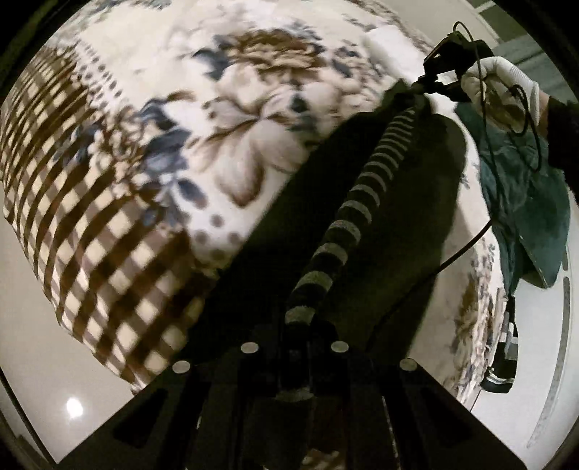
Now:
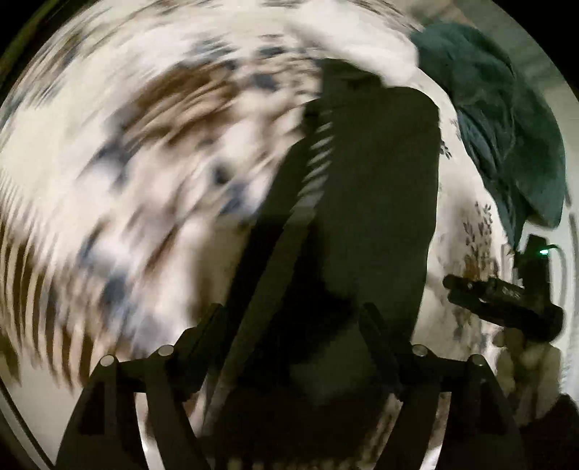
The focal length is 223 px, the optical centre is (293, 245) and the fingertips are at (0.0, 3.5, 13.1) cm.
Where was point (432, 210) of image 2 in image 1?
[452, 218]
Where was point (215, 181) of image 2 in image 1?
[296, 107]
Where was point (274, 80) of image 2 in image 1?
[347, 70]
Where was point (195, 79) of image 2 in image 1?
[290, 44]
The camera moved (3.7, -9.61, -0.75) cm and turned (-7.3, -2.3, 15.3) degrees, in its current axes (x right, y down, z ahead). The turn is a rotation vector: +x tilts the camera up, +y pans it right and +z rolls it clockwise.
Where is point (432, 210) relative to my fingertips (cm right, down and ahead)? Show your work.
Match in image 1: (452, 218)
Lens distortion: too large to triangulate
Depth ≈ 26.9 cm
Right of the camera ≈ 19.8 cm
Down from the camera ≈ -4.9 cm
From the fingertips = (right, down, depth) - fingertips = (19.8, -4.9, 26.9) - (0.0, 3.5, 13.1) = (19.8, -8.4, 13.8) cm
Between the fingers? no
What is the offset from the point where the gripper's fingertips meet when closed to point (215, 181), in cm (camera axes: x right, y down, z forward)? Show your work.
Match in image 1: (296, 107)
Lens distortion: too large to triangulate
Depth ≈ 17.4 cm
Right of the camera ≈ -6.6 cm
Down from the camera ≈ -5.4 cm
From the fingertips = (right, down, depth) - fingertips = (-6.6, -5.4, 17.4) - (0.0, 3.5, 13.1) = (-6.6, -8.9, 4.3) cm
Between the fingers? no
